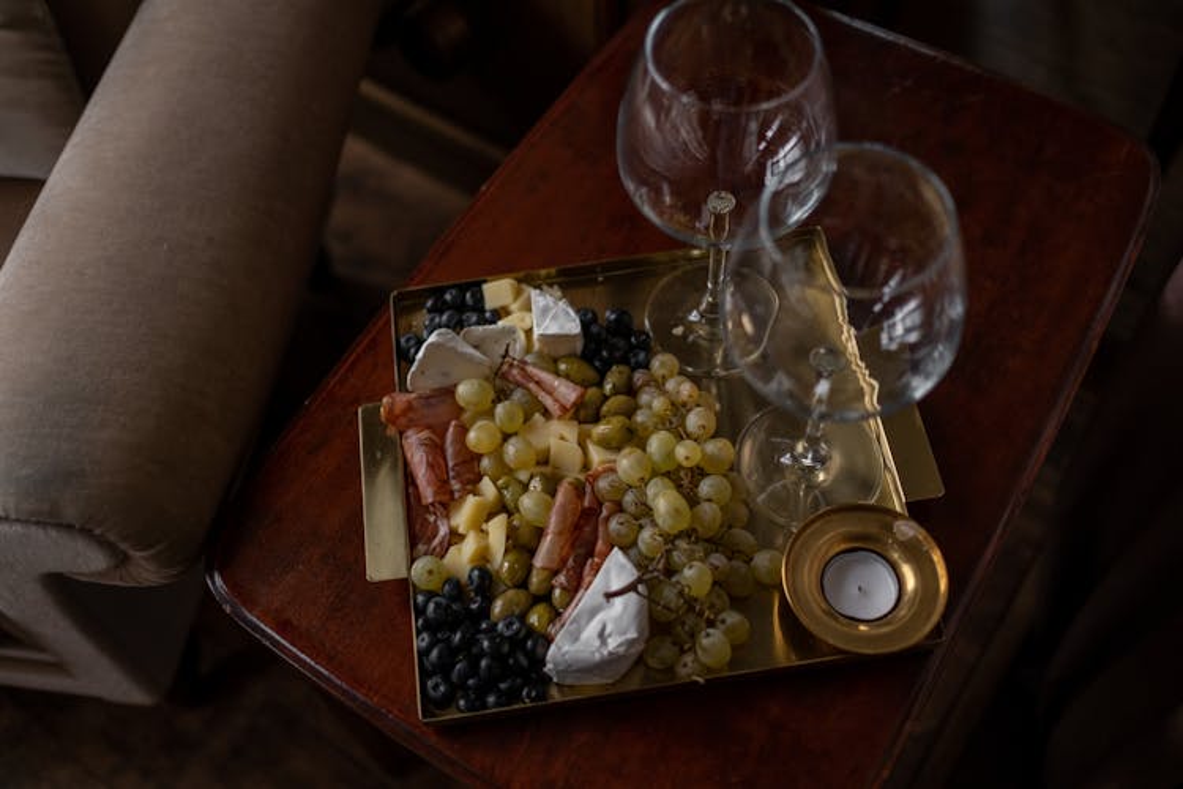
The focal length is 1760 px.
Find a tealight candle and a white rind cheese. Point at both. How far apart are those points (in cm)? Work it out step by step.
Tealight candle: pixel (860, 584), depth ≈ 84.8 cm
White rind cheese: pixel (447, 362), depth ≈ 89.3 cm
Gap in the image plane ≈ 23.0 cm
Depth gap = 89.3 - 84.8 = 4.5 cm
Total distance = √(gap in the image plane² + depth gap²) = √(23.0² + 4.5²) = 23.4 cm
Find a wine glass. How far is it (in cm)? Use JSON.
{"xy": [841, 324], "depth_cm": 80.0}
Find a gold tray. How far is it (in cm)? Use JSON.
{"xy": [737, 406], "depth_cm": 91.0}
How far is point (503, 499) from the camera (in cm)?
87.4
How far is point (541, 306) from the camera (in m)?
0.905
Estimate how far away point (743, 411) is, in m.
0.909
